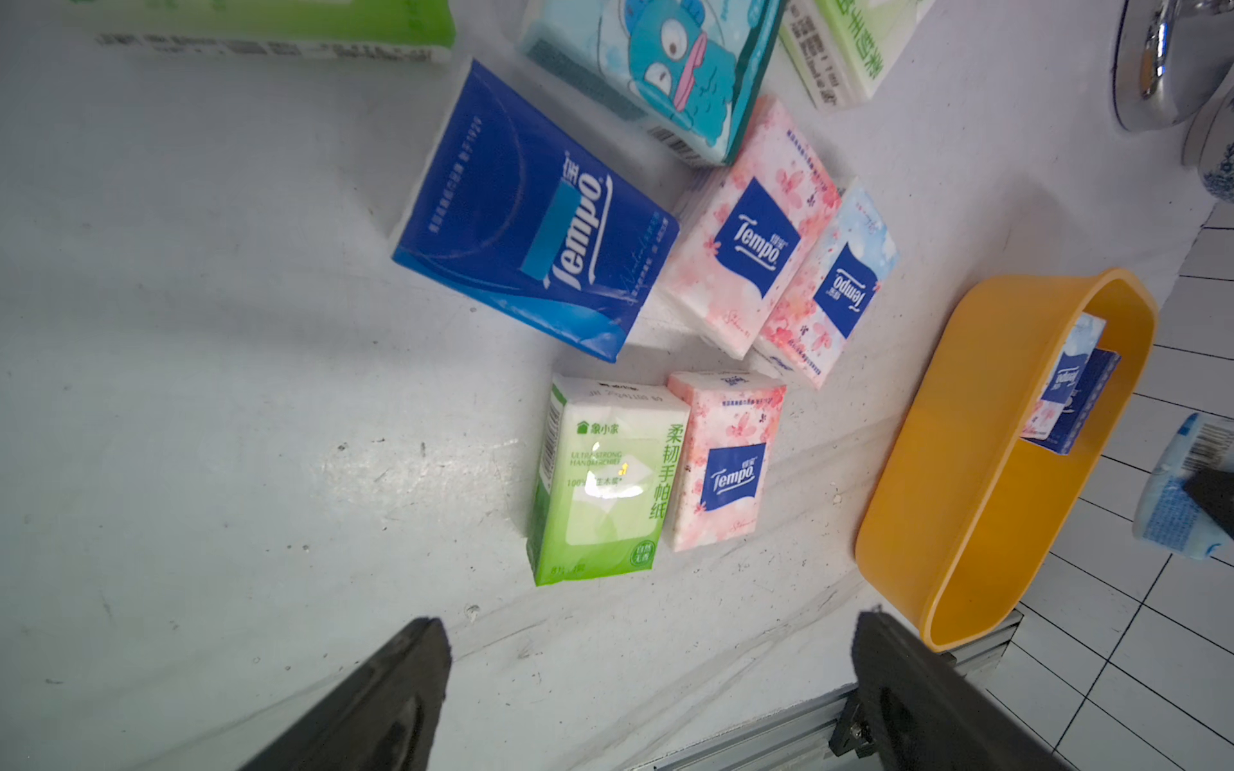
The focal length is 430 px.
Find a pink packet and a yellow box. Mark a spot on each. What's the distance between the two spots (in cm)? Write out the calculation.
Pink packet: at (756, 210), depth ≈ 15.1 cm
Yellow box: at (974, 496), depth ≈ 23.3 cm
Difference across the image ≈ 18.1 cm
Depth difference = 23.3 - 15.1 = 8.2 cm
Distance = sqrt(difference across the image^2 + depth difference^2) = sqrt(18.1^2 + 8.2^2) = 19.9 cm
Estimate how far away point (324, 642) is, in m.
0.163
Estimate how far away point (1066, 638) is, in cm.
55.5
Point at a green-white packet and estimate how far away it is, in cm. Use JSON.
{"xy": [614, 432], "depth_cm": 15.6}
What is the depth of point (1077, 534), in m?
0.558
